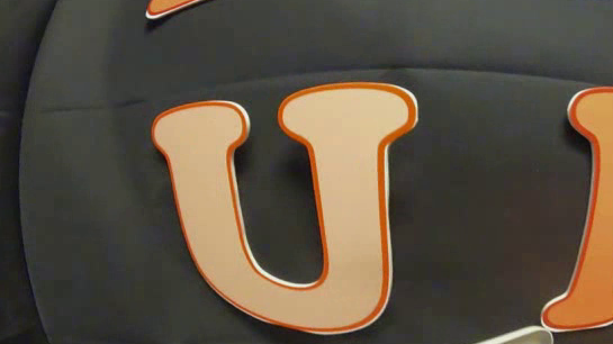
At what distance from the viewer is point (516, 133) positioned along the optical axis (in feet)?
1.010

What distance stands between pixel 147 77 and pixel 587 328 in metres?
0.659

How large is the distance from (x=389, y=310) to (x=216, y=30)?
0.418m

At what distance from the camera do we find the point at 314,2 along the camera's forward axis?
1.197ft

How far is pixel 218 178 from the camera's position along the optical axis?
40.5 centimetres

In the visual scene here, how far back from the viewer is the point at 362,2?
0.352 meters

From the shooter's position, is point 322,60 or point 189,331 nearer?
point 322,60

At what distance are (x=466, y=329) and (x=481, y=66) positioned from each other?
328 mm

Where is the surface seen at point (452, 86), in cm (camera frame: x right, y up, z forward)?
(13.6, 10.0, 32.4)

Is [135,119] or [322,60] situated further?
[135,119]

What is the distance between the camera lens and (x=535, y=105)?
301mm

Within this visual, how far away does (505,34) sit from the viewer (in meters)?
0.311

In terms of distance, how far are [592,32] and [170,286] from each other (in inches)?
24.84

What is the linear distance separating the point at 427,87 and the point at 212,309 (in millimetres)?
404

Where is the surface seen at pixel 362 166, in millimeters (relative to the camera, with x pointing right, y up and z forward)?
(53, 6, 342)

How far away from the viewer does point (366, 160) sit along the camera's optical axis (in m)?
0.341

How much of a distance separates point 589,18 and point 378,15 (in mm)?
241

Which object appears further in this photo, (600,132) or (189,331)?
(189,331)

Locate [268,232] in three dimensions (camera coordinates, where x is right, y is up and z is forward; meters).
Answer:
(-0.044, -0.073, 0.395)

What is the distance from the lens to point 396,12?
13.50 inches

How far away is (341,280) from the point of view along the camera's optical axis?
36.5 cm
